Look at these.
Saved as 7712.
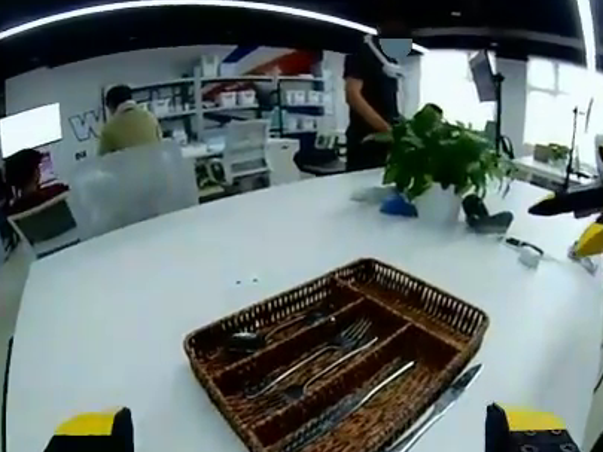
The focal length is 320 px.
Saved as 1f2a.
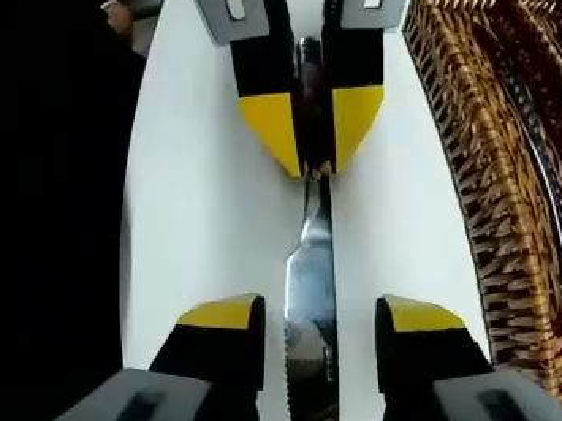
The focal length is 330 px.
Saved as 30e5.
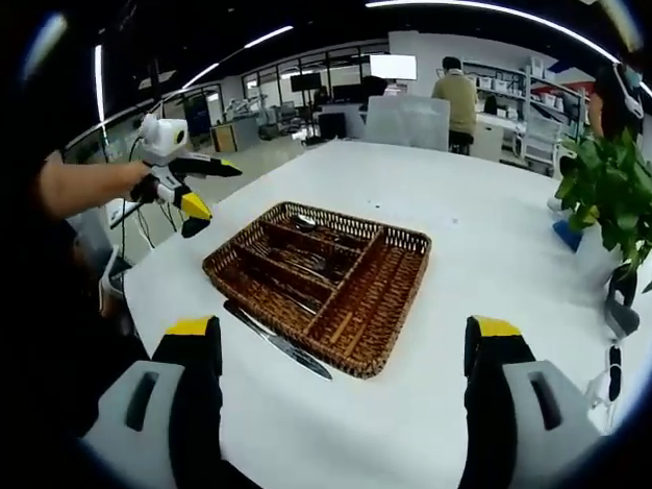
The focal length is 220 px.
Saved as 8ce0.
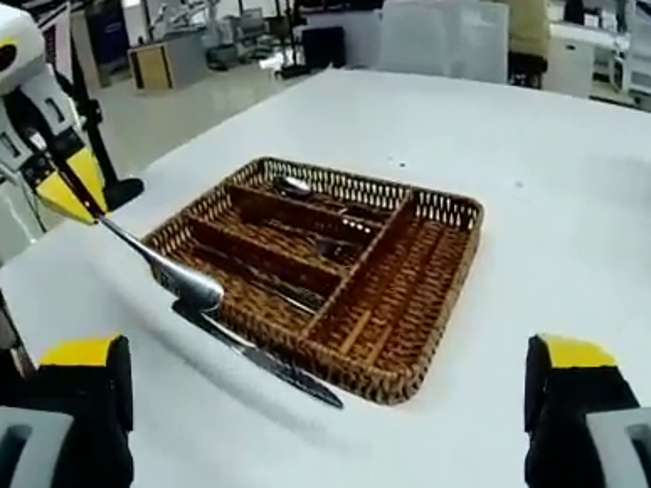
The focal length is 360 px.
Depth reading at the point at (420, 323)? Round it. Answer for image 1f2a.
Around 9 centimeters.
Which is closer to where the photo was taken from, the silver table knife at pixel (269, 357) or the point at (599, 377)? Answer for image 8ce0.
The point at (599, 377).
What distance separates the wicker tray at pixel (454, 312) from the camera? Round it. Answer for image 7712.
Around 42 centimeters.
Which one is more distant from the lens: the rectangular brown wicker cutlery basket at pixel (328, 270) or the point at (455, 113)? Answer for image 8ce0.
The point at (455, 113).
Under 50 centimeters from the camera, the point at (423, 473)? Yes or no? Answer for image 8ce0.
Yes.
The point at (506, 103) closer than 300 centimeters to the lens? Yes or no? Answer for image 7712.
No.
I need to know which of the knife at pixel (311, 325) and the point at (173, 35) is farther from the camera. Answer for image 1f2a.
The point at (173, 35).
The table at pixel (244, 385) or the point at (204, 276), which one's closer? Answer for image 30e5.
The table at pixel (244, 385).
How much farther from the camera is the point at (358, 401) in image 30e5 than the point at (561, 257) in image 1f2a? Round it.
6 centimeters.
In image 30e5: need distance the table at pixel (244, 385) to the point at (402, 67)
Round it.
Around 341 centimeters.
